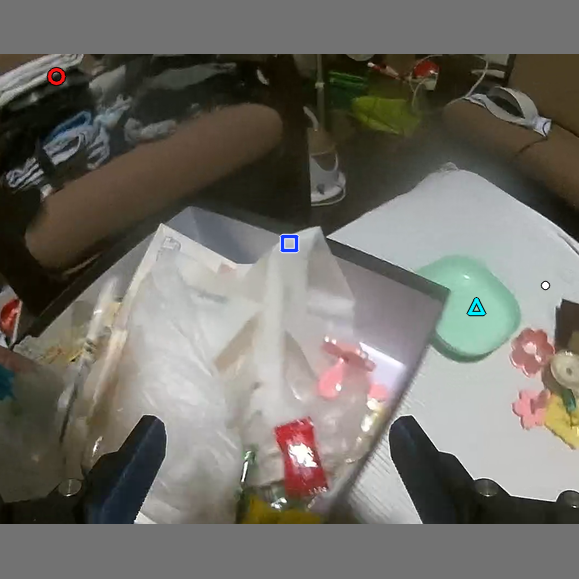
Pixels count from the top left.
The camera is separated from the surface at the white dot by 0.37m.
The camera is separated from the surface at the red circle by 0.52m.
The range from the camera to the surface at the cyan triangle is 0.35m.
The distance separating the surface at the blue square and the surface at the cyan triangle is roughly 0.24m.
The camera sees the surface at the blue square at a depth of 0.26m.
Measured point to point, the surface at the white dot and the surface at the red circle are 1.02m apart.
